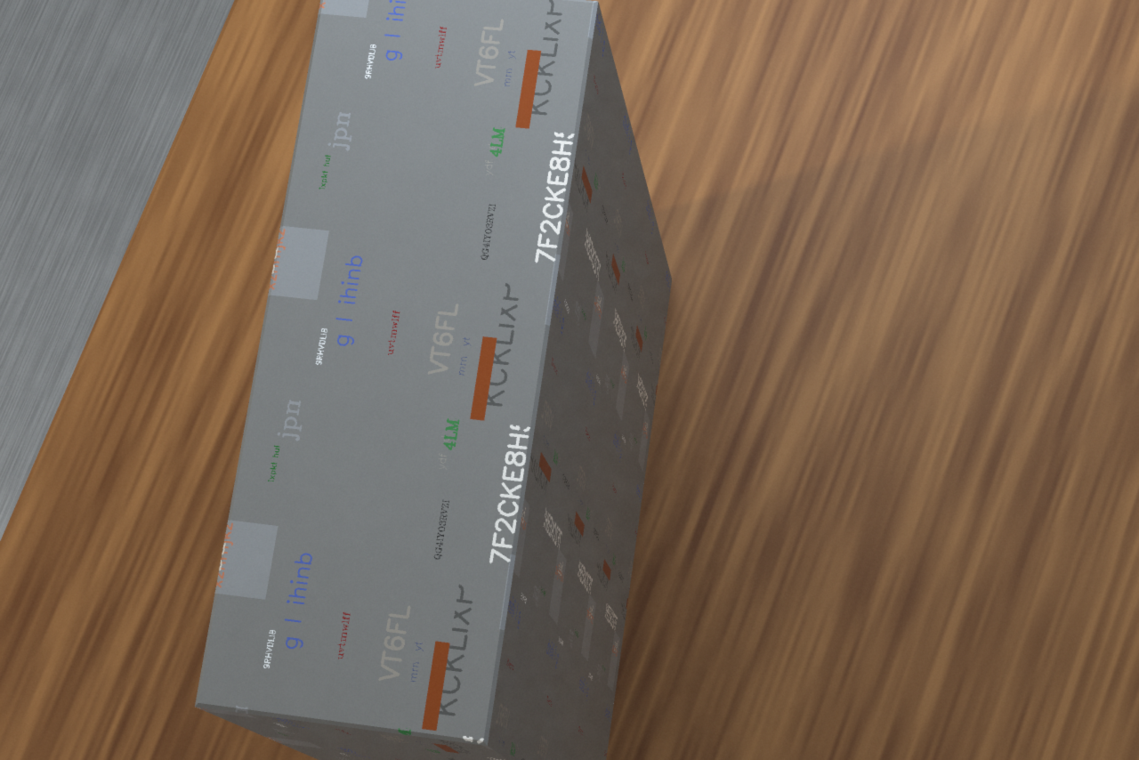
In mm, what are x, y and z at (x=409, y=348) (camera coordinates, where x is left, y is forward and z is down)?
(34, 503, -7)

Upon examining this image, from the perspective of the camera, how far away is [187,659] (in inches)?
27.95

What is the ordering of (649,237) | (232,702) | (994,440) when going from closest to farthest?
1. (232,702)
2. (649,237)
3. (994,440)

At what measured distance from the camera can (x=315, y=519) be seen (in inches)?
19.53

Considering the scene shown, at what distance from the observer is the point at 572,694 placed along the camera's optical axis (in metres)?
0.600

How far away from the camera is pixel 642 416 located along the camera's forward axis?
0.684 metres

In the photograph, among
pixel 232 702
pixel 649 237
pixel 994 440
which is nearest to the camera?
pixel 232 702

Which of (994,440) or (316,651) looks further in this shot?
(994,440)

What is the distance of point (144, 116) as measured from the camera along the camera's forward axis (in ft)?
4.642

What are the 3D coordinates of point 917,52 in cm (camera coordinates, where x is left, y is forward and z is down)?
(-10.7, 73.0, -10.1)

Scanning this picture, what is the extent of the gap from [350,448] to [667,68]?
275mm

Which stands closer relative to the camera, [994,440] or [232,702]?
[232,702]

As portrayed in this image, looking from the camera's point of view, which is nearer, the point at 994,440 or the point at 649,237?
the point at 649,237

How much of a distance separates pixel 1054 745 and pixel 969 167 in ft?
0.573

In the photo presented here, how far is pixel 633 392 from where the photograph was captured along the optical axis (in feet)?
2.151

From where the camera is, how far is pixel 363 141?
516 mm

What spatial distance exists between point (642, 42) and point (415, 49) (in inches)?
9.11

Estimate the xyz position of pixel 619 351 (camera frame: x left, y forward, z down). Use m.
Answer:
(-0.013, 0.618, -0.007)

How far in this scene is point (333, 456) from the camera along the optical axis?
1.637 ft

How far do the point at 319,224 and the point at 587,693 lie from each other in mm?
175

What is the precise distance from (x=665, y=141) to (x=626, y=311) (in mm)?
125

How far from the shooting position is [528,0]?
52.0cm

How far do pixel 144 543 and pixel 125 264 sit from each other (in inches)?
3.51
